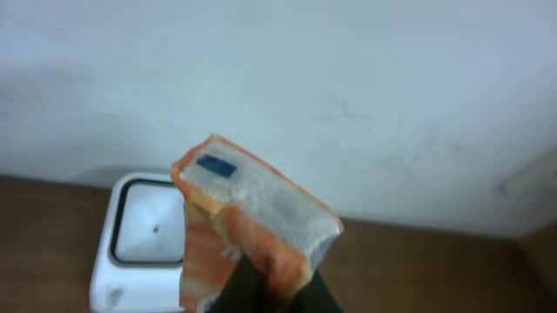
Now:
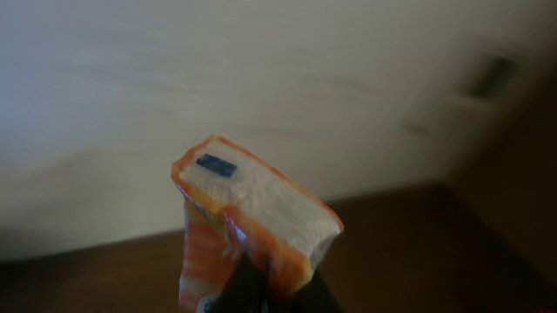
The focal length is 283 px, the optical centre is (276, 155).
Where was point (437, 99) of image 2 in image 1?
[528, 163]
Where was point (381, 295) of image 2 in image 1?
[433, 299]
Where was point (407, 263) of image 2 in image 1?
[461, 286]
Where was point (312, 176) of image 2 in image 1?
[402, 194]
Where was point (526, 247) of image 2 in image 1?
out of view
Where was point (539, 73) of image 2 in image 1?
out of view
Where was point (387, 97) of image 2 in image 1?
[483, 153]
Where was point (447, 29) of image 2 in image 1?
[553, 114]
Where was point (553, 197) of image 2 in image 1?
out of view
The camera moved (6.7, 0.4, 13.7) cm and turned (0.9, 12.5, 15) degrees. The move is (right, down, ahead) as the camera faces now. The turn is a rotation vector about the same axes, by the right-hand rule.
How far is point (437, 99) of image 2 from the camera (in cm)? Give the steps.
Match in image 1: (528, 163)
Lens distortion: small
Without the rotation = (528, 163) rotated by (-0.9, -12.5, -15) degrees = (430, 117)
Shift in y = 117 - 99 = 18 px
Pixels from centre = 117 - 155 = -38 px
Depth = (focal length * move down - pixels from centre * move ahead) / shift = (283 * 0.4 - (-38) * 13.7) / 18 = (113.2 - (-520.6)) / 18 = 633.8 / 18 = 35.2 cm
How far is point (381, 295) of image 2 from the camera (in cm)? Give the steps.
Match in image 1: (433, 299)
Lens distortion: small
Without the rotation = (433, 299) rotated by (-0.9, -12.5, -15) degrees = (390, 256)
Shift in y = 256 - 295 = -39 px
Pixels from centre = 256 - 155 = 101 px
Depth = (focal length * move down - pixels from centre * move ahead) / shift = (283 * 0.4 - 101 * 13.7) / (-39) = (113.2 - 1383.7) / (-39) = -1270.5 / (-39) = 32.6 cm
